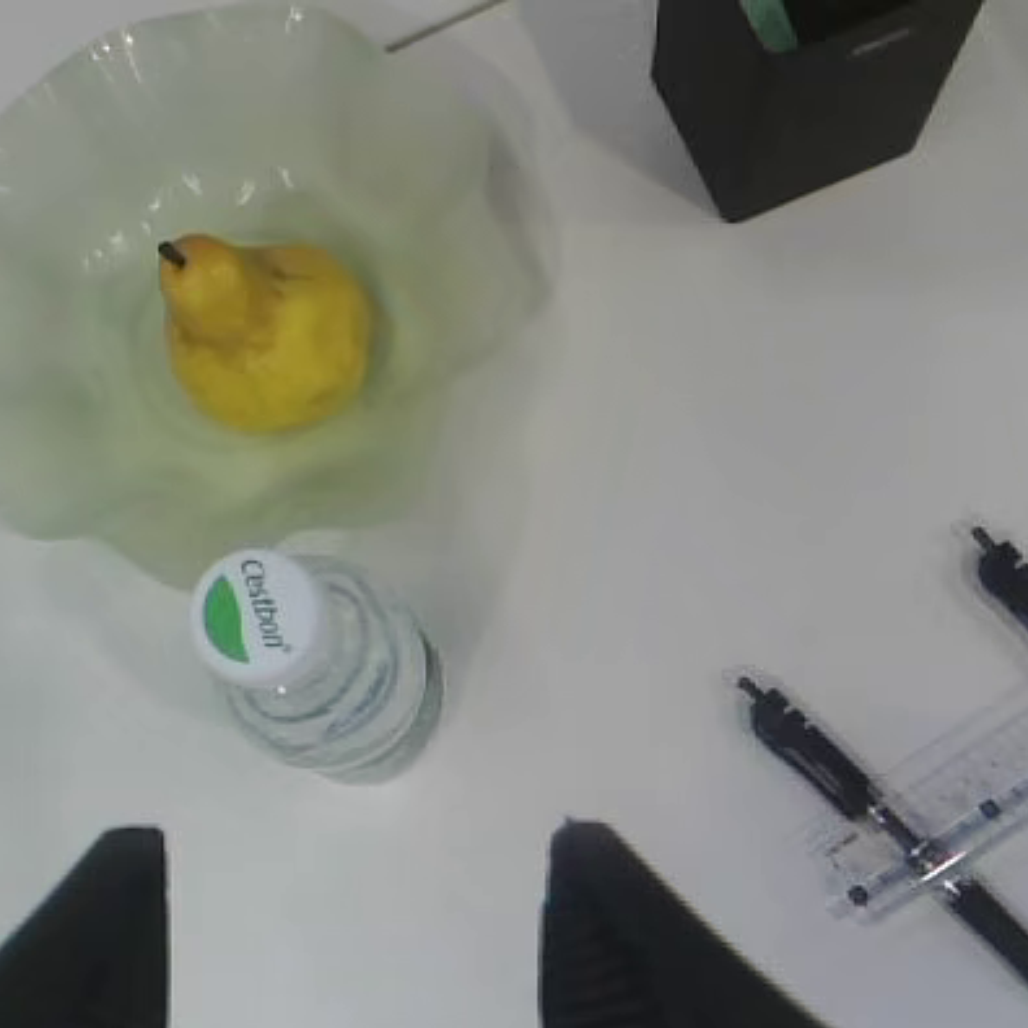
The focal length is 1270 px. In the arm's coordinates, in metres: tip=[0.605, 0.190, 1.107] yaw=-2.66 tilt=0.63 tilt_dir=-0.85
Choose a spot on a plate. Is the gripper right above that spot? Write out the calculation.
Plate: pixel (16, 393)
Where the gripper would land: (501, 907)
Offset right in the picture ≈ -0.174 m
Offset up in the picture ≈ 0.182 m
Picture right, in the arm's axes = (cos(yaw), sin(yaw)) = (cos(-2.66), sin(-2.66)) = (-0.886, -0.463)
Picture up, in the arm's axes = (-sin(yaw), cos(yaw)) = (0.463, -0.886)
Move = offset right * picture right + offset up * picture up = -0.174 * (-0.886, -0.463) + 0.182 * (0.463, -0.886) = (0.238, -0.081) m
Target = tip + move = (0.605, 0.190) + (0.238, -0.081) = (0.843, 0.109) m
Distance to move = sqrt(0.238^2 + (-0.081)^2) = 0.251 m
Lined up (within 0.02 m)? 0.251 >= 0.02, so no
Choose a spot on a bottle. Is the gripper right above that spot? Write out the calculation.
Bottle: pixel (325, 668)
Where the gripper would land: (501, 907)
Offset right in the picture ≈ -0.033 m
Offset up in the picture ≈ 0.055 m
Picture right, in the arm's axes = (cos(yaw), sin(yaw)) = (cos(-2.66), sin(-2.66)) = (-0.886, -0.463)
Picture up, in the arm's axes = (-sin(yaw), cos(yaw)) = (0.463, -0.886)
Move = offset right * picture right + offset up * picture up = -0.033 * (-0.886, -0.463) + 0.055 * (0.463, -0.886) = (0.055, -0.033) m
Target = tip + move = (0.605, 0.190) + (0.055, -0.033) = (0.660, 0.157) m
Distance to move = sqrt(0.055^2 + (-0.033)^2) = 0.064 m
Lined up (within 0.02 m)? 0.064 >= 0.02, so no
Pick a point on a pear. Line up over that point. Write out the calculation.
Pear: pixel (266, 333)
Where the gripper would land: (501, 907)
Offset right in the picture ≈ -0.071 m
Offset up in the picture ≈ 0.185 m
Picture right, in the arm's axes = (cos(yaw), sin(yaw)) = (cos(-2.66), sin(-2.66)) = (-0.886, -0.463)
Picture up, in the arm's axes = (-sin(yaw), cos(yaw)) = (0.463, -0.886)
Move = offset right * picture right + offset up * picture up = -0.071 * (-0.886, -0.463) + 0.185 * (0.463, -0.886) = (0.149, -0.131) m
Target = tip + move = (0.605, 0.190) + (0.149, -0.131) = (0.754, 0.059) m
Distance to move = sqrt(0.149^2 + (-0.131)^2) = 0.198 m
Lined up before moving (within 0.02 m)? 0.198 >= 0.02, so no
